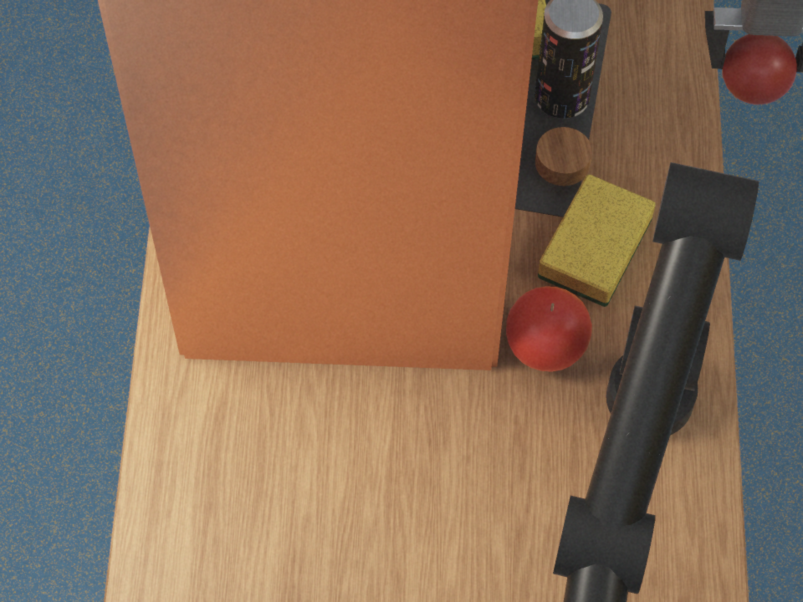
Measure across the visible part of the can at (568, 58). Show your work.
Physical size ≈ 5.1 cm
Edges: (540, 55), (594, 61)
Size in pixels = sqrt((594 - 540)^2 + (61 - 55)^2) = 54 px
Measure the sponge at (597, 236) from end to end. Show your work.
Physical size ≈ 11.0 cm
Edges: (569, 291), (622, 188)
Size in pixels = sqrt((622 - 569)^2 + (291 - 188)^2) = 116 px
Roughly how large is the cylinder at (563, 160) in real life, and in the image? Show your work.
Physical size ≈ 5.6 cm
Edges: (563, 127), (563, 185)
Size in pixels = 185 - 127 = 58 px
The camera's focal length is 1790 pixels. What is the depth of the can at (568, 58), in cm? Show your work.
Distance = focal length * physical size / size in pixels = 1790 * 5.1 / 54 = 169.1 cm
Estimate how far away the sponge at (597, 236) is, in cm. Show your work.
Distance = focal length * physical size / size in pixels = 1790 * 11.0 / 116 = 169.7 cm
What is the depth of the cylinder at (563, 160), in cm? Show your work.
Distance = focal length * physical size / size in pixels = 1790 * 5.6 / 58 = 172.8 cm
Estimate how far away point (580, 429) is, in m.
1.56
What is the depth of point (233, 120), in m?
1.26
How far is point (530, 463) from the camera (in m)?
1.55
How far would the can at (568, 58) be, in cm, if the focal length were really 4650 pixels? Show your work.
Distance = focal length * physical size / size in pixels = 4650 * 5.1 / 54 = 439.2 cm
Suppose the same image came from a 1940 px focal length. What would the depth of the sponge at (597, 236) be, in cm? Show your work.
Distance = focal length * physical size / size in pixels = 1940 * 11.0 / 116 = 184.0 cm
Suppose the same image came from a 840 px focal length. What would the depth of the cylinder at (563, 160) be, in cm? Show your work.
Distance = focal length * physical size / size in pixels = 840 * 5.6 / 58 = 81.1 cm
